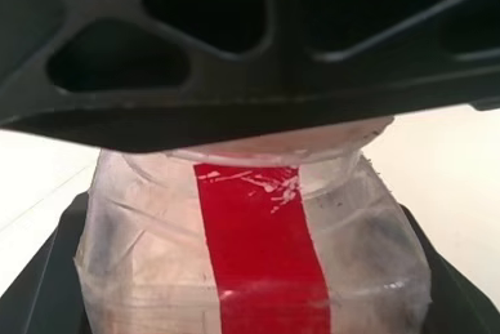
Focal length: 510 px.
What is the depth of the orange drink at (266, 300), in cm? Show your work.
Physical size: about 4.2 cm
Opposite edges: (89, 320), (430, 282)
Size in pixels = sqrt((430 - 89)^2 + (320 - 282)^2) = 343 px
Depth = focal length * physical size / size in pixels = 510 * 4.2 / 343 = 6.2 cm
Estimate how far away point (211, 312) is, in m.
0.058
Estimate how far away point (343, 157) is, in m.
0.062
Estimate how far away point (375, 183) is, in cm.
6.7
